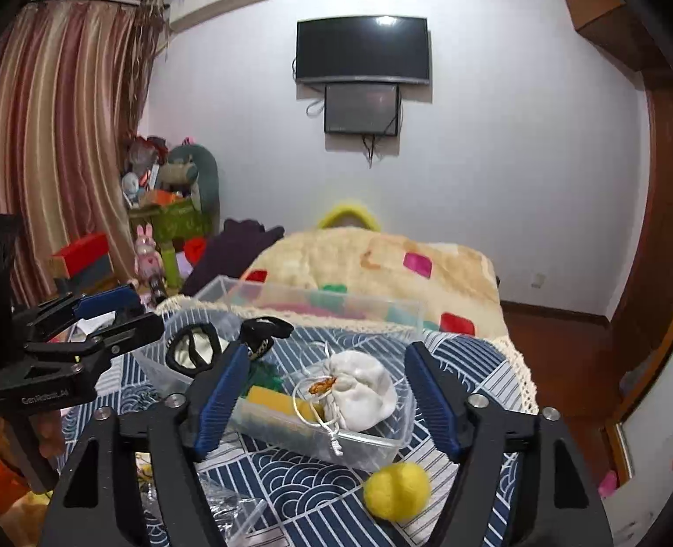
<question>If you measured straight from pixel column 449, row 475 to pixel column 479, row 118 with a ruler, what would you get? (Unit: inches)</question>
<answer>61.7 in.</answer>
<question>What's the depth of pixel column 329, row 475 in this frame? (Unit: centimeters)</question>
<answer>17.6 cm.</answer>
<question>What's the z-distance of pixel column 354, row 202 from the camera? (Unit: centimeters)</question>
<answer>154.0 cm.</answer>
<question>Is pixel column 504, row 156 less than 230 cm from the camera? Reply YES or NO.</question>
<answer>YES.</answer>
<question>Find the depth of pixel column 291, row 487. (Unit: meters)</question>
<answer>0.167 m.</answer>
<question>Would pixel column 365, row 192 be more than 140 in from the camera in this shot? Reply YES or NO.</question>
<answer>NO.</answer>
